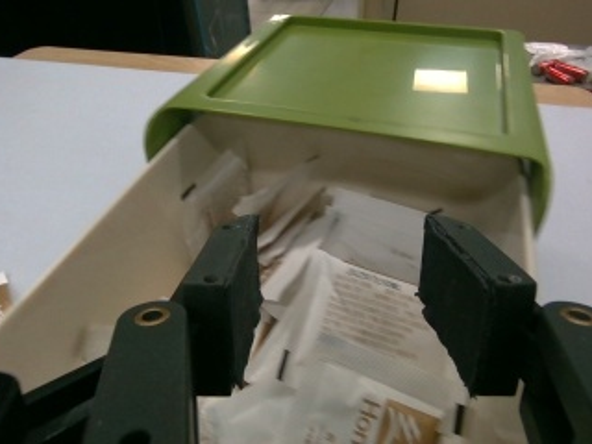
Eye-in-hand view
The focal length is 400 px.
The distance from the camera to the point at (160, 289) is 17.1 centimetres.
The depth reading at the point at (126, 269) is 15.0 centimetres.
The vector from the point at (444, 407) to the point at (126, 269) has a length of 12.2 centimetres.
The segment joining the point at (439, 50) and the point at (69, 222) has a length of 28.0 centimetres.
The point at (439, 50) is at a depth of 20.0 centimetres.
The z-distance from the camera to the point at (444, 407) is 13.4 centimetres.
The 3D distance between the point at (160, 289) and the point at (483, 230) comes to 13.9 centimetres.
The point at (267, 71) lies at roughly 19.1 centimetres from the camera.
